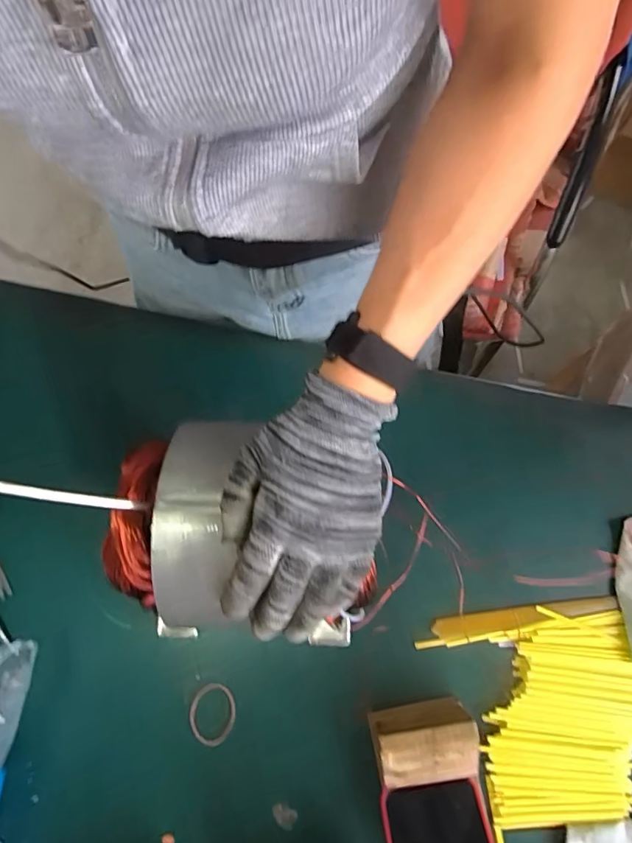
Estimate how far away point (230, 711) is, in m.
0.456
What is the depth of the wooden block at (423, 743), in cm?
40.8
